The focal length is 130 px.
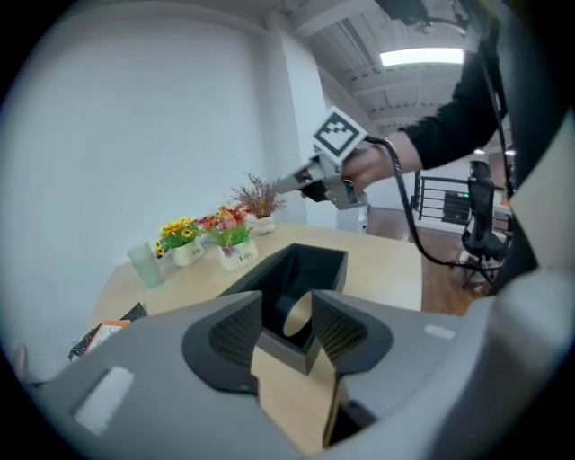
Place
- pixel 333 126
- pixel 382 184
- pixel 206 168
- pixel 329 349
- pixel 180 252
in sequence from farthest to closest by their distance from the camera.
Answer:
pixel 382 184, pixel 206 168, pixel 180 252, pixel 333 126, pixel 329 349

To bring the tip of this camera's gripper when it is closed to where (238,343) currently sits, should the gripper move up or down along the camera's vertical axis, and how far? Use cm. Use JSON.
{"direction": "down", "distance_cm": 2.7}

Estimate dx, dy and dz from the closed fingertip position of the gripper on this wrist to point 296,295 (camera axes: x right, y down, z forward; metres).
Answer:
(0.012, 0.093, 0.171)

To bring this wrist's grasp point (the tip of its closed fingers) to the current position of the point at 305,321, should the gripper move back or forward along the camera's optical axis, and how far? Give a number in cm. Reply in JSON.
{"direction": "forward", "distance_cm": 10.5}

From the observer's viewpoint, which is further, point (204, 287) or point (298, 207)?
point (298, 207)

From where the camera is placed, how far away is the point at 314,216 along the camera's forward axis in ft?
3.847

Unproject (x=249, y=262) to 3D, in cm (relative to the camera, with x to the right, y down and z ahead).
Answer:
(-12.3, 10.8, 41.3)

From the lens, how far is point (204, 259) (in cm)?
47.4

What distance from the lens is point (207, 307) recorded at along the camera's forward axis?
0.240 feet

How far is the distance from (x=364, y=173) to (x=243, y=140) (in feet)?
3.219

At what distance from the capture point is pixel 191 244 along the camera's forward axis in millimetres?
452

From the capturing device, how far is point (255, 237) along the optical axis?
0.627 m

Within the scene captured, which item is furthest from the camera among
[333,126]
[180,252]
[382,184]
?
[382,184]

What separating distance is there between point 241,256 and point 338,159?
356 millimetres

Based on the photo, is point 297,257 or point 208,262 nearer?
point 297,257

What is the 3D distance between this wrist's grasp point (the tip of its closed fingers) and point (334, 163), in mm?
185

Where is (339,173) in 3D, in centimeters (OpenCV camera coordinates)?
(7.9, -8.5, 19.5)

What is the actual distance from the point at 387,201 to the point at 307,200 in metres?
3.824

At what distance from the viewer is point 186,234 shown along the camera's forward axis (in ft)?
1.328

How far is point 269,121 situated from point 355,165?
3.816ft

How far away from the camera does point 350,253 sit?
405 mm

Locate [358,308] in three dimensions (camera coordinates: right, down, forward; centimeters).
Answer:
(4.5, 5.1, 7.4)

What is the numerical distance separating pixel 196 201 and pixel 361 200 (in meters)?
0.871

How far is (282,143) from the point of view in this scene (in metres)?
1.018

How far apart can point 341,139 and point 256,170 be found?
93.5cm

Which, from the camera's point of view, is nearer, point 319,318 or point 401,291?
point 319,318

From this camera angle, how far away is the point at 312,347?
11.2cm
